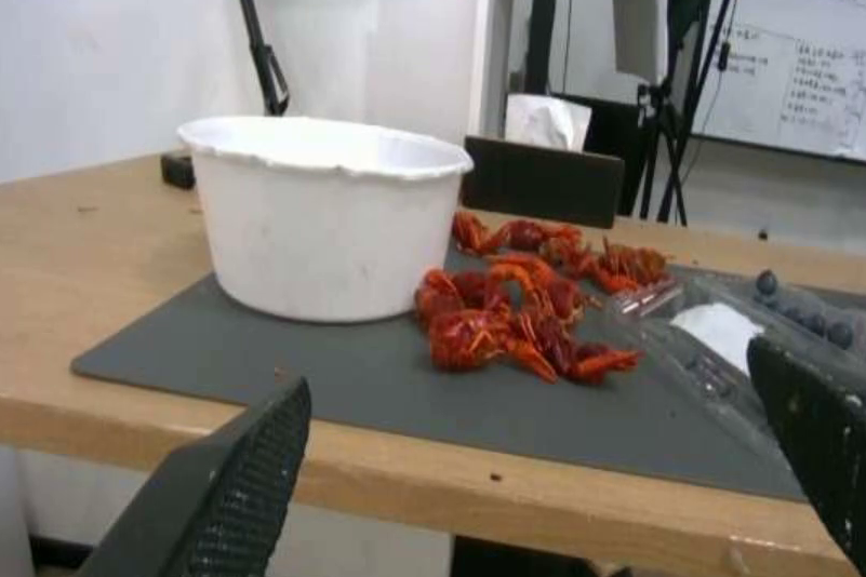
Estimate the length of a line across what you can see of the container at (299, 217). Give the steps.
Real span ≈ 18.0 cm
Edges: (202, 206), (448, 235)
Span in pixels = √((448 - 202)² + (235 - 206)²) = 248 px
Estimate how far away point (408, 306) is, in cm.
41.3
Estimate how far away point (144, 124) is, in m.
0.892
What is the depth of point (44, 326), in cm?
34.3
